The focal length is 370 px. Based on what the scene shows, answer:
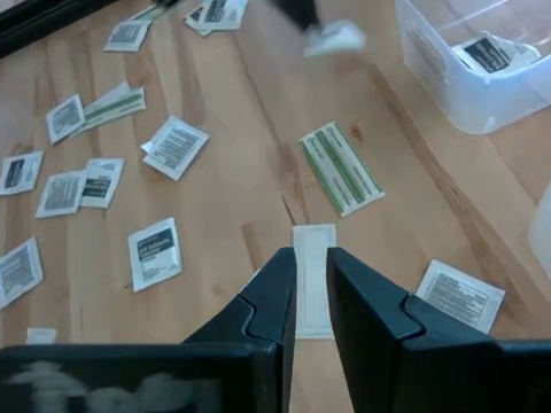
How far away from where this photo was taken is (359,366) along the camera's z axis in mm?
80

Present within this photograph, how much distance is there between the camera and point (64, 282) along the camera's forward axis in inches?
14.15

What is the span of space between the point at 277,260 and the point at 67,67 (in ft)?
1.731

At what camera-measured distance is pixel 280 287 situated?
7.9 centimetres

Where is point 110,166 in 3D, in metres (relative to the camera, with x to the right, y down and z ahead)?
(-0.176, -0.042, 0.402)

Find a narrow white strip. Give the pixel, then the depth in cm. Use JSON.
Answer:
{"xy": [312, 286], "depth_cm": 29.3}

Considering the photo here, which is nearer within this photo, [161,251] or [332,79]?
[161,251]

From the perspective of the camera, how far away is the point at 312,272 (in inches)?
11.68

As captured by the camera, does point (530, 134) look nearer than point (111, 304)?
Yes

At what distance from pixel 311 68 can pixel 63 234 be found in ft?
1.002

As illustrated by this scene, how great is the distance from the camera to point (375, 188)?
1.017 ft

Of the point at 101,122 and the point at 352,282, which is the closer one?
the point at 352,282

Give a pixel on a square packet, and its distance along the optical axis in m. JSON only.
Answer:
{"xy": [457, 291], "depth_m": 0.261}

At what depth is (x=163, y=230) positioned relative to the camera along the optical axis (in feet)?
1.153

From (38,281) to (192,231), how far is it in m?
0.166

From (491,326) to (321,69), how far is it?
27.3 centimetres

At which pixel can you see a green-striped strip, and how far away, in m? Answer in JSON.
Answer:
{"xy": [341, 170], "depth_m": 0.325}

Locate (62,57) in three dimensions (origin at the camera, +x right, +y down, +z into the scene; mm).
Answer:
(-291, -203, 509)

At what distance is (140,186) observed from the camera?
38.0cm

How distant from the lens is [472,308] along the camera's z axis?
255 mm
